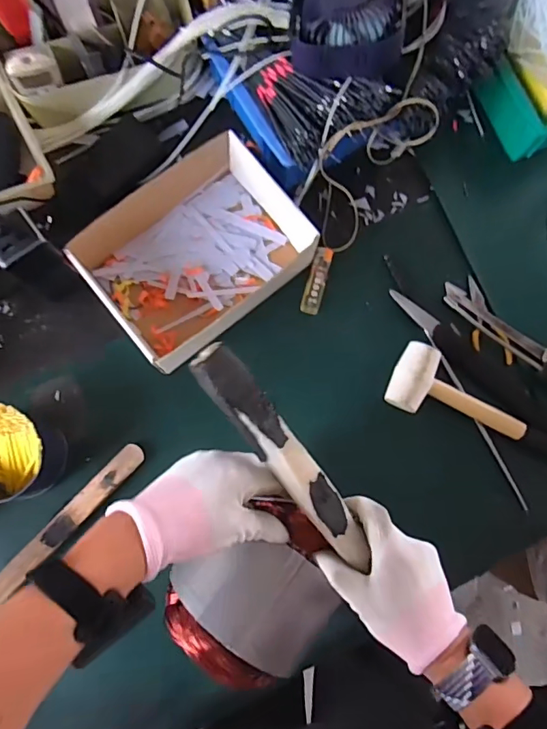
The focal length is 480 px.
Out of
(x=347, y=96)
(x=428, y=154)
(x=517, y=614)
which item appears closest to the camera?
(x=347, y=96)

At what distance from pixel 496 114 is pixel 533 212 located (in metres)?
0.146

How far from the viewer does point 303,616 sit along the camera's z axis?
0.459 metres

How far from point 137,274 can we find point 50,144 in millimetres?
200

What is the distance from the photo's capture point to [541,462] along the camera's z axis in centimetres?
59.9

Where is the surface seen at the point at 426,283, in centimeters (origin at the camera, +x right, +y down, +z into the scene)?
(20.1, -10.5, 63.2)

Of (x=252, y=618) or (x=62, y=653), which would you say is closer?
(x=62, y=653)

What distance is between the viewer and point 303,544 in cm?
43.4

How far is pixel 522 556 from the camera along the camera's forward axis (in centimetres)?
97.2

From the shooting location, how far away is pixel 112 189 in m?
0.596

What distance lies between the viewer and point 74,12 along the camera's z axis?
1.842 feet

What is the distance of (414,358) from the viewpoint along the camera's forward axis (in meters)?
0.572

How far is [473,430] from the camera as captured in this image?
598 millimetres

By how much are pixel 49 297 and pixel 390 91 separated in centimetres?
46.0

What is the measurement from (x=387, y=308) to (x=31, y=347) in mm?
453

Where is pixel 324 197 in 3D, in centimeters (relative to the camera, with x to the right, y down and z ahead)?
(6.7, -22.0, 64.4)

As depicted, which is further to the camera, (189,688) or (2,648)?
(189,688)

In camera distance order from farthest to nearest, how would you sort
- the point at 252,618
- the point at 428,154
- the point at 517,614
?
the point at 517,614 → the point at 428,154 → the point at 252,618

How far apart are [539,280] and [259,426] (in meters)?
0.539

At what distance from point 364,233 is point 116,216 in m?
0.312

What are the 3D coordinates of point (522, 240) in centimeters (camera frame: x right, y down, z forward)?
(36.5, -18.1, 70.9)

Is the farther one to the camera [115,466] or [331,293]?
[331,293]

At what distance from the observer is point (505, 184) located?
70.5 centimetres
